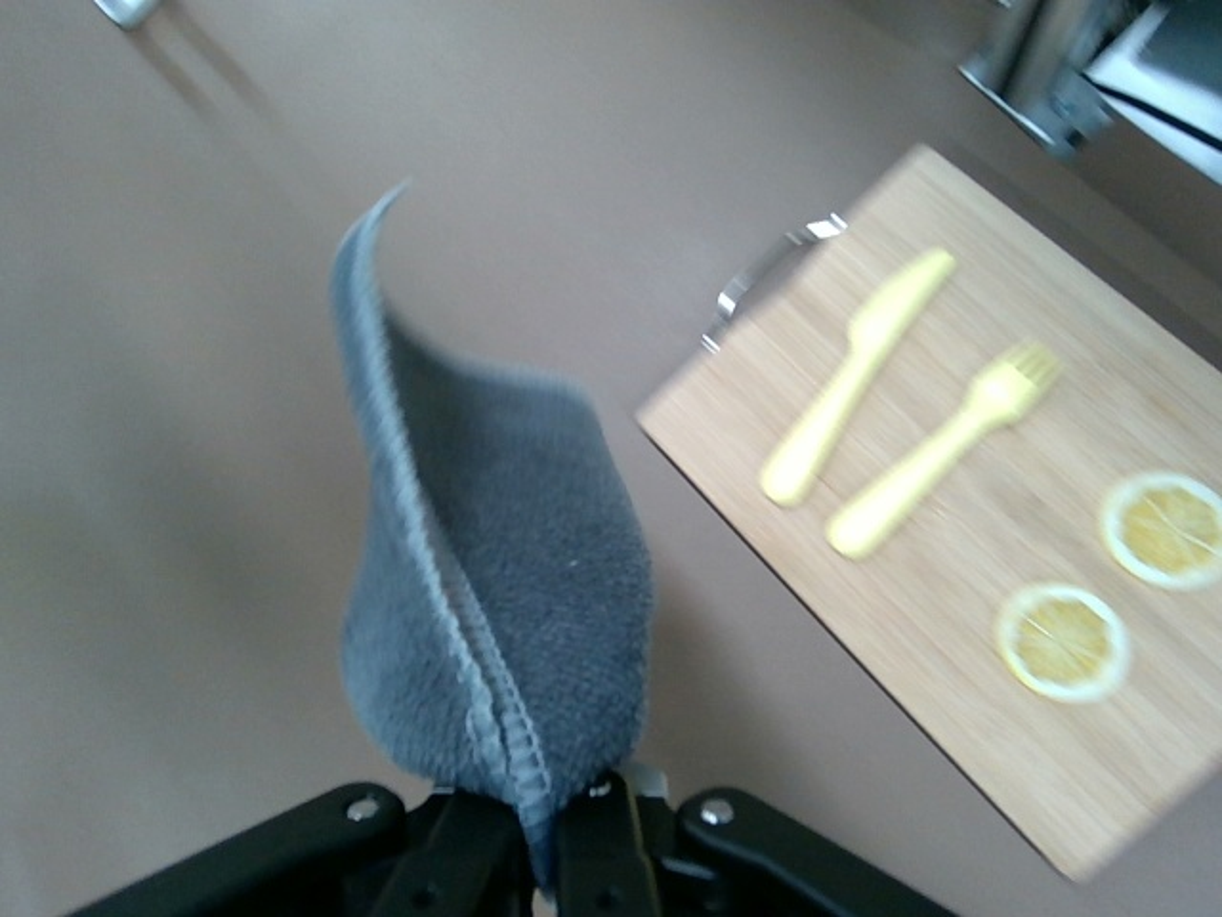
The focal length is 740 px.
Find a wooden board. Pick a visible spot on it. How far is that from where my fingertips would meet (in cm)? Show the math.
Where the fingertips would meet: at (567, 730), depth ≈ 16.4 cm
Wooden board: at (1083, 774), depth ≈ 37.2 cm
Forward = object depth − fingertip depth = 37.2 − 16.4 = 20.8 cm
Right of the fingertips ≈ 24.9 cm
Down from the fingertips ≈ 10.0 cm
Straight-line distance = √(forward² + right² + down²) = √(20.8² + 24.9² + 10.0²) = 34.0 cm
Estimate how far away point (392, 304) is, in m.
0.51
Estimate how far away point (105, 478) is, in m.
0.55
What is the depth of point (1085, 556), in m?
0.39
